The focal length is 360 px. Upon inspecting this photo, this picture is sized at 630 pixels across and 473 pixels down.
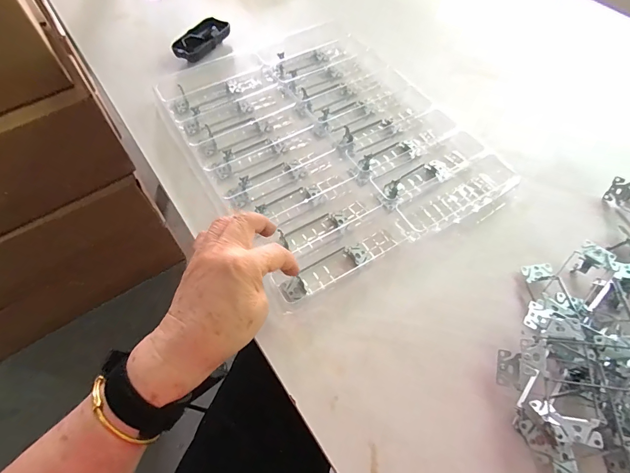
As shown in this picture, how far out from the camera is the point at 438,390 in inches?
13.61

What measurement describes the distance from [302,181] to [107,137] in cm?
53.8

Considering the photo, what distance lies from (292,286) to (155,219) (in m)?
0.737

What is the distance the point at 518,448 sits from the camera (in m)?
0.318

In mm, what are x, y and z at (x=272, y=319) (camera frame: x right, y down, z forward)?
(-45, 87, 380)

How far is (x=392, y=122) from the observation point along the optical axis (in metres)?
0.532

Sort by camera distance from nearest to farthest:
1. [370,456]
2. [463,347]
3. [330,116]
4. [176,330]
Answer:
1. [176,330]
2. [370,456]
3. [463,347]
4. [330,116]

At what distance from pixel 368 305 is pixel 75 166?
2.429 ft

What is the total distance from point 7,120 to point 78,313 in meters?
0.675

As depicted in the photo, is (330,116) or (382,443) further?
(330,116)

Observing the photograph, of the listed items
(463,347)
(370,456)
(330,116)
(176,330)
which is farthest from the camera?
(330,116)

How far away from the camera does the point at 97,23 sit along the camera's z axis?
67.4 centimetres

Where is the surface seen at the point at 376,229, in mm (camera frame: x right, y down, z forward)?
(76, -9, 441)

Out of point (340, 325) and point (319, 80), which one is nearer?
point (340, 325)

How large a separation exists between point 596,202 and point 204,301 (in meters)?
0.494

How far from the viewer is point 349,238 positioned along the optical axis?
433mm

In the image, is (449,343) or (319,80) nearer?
(449,343)

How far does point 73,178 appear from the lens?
2.632 feet

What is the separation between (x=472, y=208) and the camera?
43.4cm

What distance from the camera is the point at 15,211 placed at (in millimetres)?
780

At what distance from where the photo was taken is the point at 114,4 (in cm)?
71.6

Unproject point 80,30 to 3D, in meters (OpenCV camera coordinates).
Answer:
(-0.429, -0.377, 0.660)

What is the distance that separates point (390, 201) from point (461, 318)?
15.9 cm
